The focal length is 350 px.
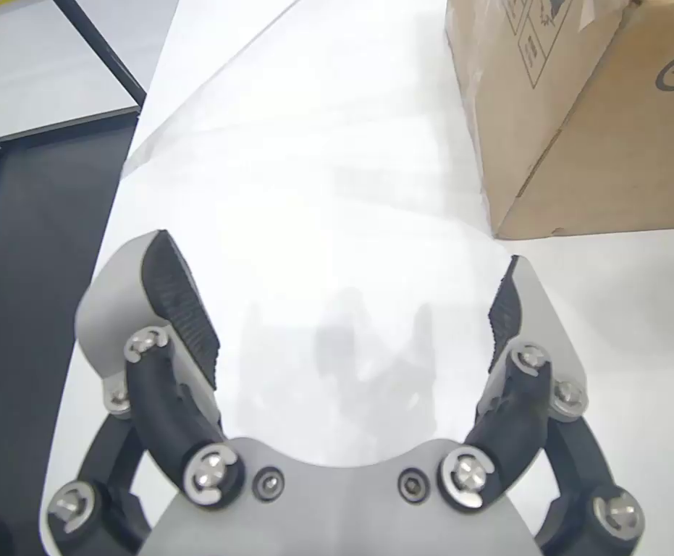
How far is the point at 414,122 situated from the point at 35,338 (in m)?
0.587

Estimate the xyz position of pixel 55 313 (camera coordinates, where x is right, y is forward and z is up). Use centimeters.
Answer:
(-41.6, 50.3, -5.3)

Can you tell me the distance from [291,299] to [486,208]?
15.4cm

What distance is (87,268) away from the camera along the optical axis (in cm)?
52.2

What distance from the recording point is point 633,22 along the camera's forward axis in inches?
3.57

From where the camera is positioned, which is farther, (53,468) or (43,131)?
(43,131)

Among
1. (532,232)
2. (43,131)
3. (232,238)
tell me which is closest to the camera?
(532,232)

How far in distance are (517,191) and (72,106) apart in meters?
1.649

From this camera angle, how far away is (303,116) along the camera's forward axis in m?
0.298

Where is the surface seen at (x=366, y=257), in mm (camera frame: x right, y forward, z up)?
(21, 246, 15)

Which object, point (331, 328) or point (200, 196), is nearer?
point (331, 328)

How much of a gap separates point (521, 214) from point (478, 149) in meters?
0.078

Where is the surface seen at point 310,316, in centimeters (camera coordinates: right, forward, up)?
(-1.7, 23.8, -2.5)

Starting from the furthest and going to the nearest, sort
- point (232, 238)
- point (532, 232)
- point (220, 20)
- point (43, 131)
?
point (43, 131) > point (220, 20) > point (232, 238) > point (532, 232)

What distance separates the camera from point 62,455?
8.91 inches

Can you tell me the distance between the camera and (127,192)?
295 mm

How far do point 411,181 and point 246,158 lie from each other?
0.142 meters

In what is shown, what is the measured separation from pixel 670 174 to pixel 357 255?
18.2cm

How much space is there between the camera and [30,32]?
1475mm

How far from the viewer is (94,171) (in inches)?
23.37

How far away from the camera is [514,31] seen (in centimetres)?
16.9

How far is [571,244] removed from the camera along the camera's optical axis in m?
0.226

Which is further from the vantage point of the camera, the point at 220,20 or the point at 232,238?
the point at 220,20
